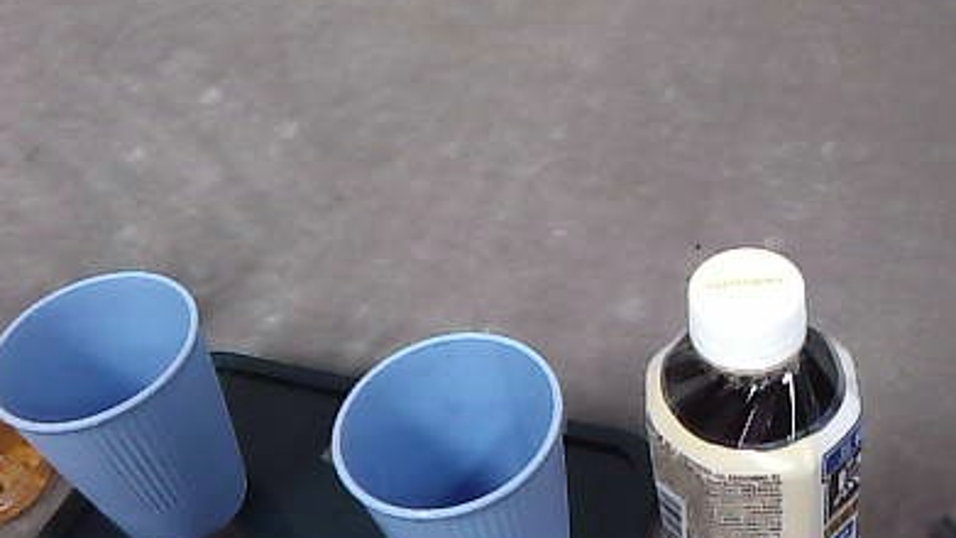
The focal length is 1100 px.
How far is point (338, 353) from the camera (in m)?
0.568
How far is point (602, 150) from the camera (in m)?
0.656
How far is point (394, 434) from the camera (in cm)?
42.3
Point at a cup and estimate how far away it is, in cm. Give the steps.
Location: (103, 377)
Opposite edges: (37, 302), (244, 493)
Apparent size = sqrt((244 - 37)**2 + (493 - 302)**2) = 282 px
Physical size ~ 11.9 cm
Distance = focal length * physical size / apparent size = 1100 * 11.9 / 282 = 46.4 cm
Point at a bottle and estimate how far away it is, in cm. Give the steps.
Location: (754, 397)
Opposite edges: (658, 500), (855, 486)
Apparent size = sqrt((855 - 658)**2 + (500 - 486)**2) = 197 px
Physical size ~ 5.7 cm
Distance = focal length * physical size / apparent size = 1100 * 5.7 / 197 = 31.8 cm
